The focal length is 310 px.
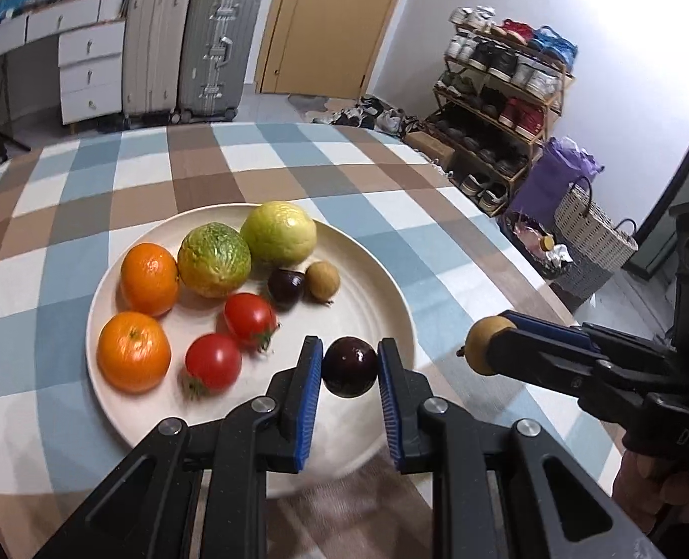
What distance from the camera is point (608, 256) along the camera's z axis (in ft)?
2.52

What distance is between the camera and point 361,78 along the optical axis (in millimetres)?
2122

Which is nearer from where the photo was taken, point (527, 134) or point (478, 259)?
point (478, 259)

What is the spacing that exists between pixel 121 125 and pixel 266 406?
1707 mm

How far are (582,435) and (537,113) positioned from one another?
1.45m

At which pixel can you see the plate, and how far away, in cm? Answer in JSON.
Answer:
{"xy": [387, 297], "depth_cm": 21.3}

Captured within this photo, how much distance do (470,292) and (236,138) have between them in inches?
13.19

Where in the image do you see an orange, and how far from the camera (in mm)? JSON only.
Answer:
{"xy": [133, 351], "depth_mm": 120}

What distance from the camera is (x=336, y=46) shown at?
179.9cm

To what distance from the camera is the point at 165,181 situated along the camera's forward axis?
0.26 meters

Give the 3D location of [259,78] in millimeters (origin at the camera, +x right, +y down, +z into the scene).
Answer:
(-600, -1378, 1747)

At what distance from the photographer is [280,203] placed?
0.658 ft

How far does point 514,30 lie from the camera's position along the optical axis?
96.0 cm

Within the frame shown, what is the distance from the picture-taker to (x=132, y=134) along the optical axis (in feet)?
1.00

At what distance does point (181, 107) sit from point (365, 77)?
154.7cm

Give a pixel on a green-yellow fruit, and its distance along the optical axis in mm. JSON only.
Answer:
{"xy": [214, 260], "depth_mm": 162}

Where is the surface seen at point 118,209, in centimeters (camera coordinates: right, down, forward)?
(-20.6, -6.1, 22.0)

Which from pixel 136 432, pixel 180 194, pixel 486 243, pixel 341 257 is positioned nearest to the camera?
pixel 136 432

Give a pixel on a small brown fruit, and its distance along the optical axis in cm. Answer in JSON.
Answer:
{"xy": [322, 280], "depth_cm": 20.3}

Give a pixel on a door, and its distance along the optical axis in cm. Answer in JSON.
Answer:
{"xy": [327, 17], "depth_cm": 156.7}

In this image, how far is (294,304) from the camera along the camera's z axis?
0.20 meters

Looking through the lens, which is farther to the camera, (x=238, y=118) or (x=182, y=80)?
(x=238, y=118)

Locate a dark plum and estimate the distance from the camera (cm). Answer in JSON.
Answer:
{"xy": [350, 366], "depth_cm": 11.5}
